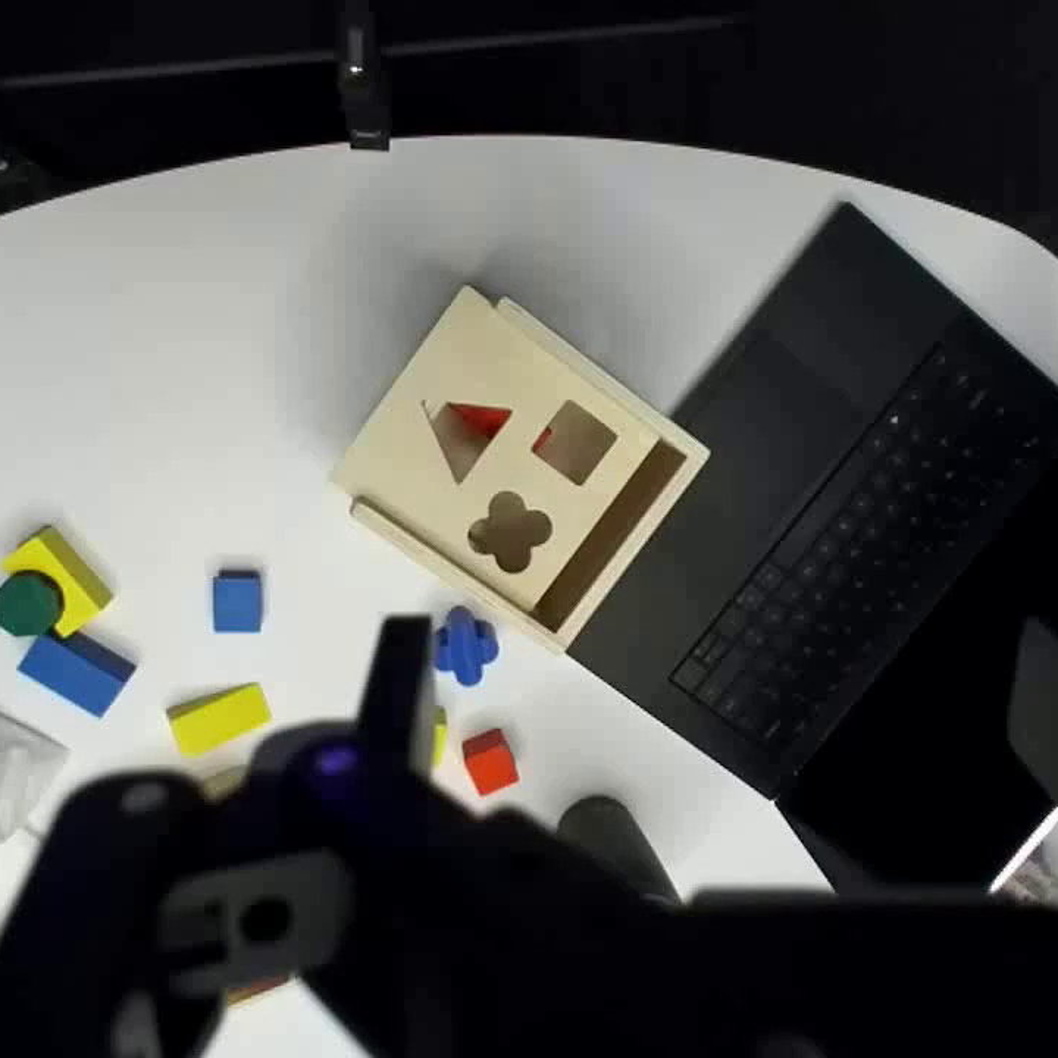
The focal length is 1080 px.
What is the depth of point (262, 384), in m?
0.668
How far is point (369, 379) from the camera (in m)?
0.676
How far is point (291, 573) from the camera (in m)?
0.696
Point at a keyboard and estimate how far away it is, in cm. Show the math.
Pixel: (885, 538)
Endpoints: (730, 725), (1026, 363)
Span in the image = √((1026 − 730)² + (725 − 363)²) = 468 px
Actual span ≈ 31.6 cm
Depth = focal length × actual span / span in the image = 1080 × 31.6 / 468 = 72.9 cm
